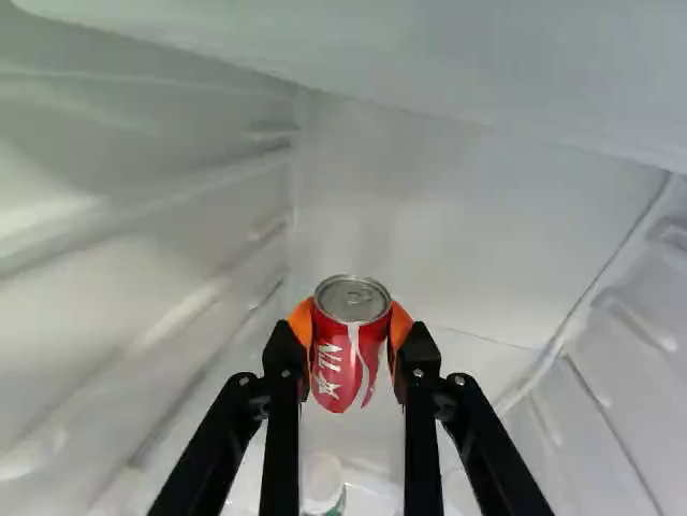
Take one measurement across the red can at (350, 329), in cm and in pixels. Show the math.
Real size ≈ 9.8 cm
Edges: (349, 407), (352, 276)
Size in pixels = sqrt((352 - 349)^2 + (407 - 276)^2) = 131 px
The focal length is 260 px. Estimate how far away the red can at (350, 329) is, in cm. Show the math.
Distance from the camera = focal length * real size / size in pixels = 260 * 9.8 / 131 = 19.5 cm
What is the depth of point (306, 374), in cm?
13.2
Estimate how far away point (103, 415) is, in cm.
13.1
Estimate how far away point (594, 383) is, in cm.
27.0
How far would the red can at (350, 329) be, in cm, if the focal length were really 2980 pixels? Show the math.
Distance from the camera = focal length * real size / size in pixels = 2980 * 9.8 / 131 = 222.9 cm
